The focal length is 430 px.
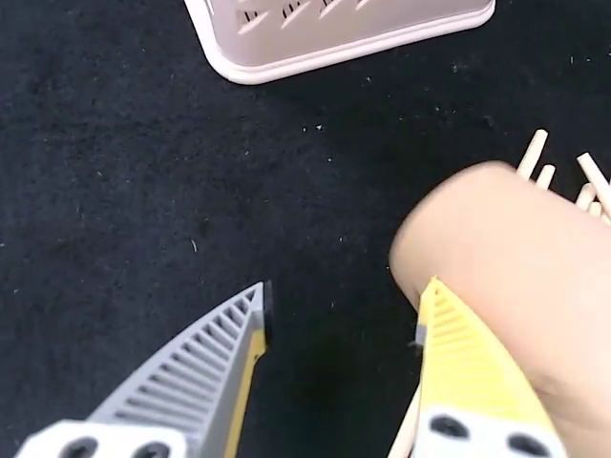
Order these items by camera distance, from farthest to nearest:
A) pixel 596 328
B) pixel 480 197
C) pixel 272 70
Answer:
pixel 272 70
pixel 480 197
pixel 596 328

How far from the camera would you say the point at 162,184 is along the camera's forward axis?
0.195 m

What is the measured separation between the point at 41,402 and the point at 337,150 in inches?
6.22

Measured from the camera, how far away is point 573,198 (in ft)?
0.635

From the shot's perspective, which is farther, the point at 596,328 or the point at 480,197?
the point at 480,197

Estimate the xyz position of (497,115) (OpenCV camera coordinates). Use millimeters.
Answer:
(94, -54, 211)

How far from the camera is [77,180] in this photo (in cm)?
19.6

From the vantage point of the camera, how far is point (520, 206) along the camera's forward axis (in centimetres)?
13.1

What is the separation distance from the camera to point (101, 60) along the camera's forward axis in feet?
0.734

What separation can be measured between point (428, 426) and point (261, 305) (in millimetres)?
57

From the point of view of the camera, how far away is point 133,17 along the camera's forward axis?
236mm

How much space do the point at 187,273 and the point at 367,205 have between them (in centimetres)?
8.2

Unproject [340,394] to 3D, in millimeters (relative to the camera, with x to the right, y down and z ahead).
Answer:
(14, 63, 163)

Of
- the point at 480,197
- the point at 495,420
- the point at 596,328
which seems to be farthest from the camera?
the point at 480,197

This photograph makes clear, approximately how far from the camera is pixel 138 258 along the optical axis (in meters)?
0.182

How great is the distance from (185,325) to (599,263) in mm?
139

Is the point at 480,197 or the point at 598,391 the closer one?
the point at 598,391

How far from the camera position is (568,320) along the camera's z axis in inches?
4.12

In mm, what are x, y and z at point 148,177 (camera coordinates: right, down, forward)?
(-71, -23, 197)

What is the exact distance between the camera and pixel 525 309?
0.112 m

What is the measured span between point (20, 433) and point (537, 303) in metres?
0.179

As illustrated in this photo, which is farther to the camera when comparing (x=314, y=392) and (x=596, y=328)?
(x=314, y=392)

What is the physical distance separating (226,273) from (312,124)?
0.083 metres
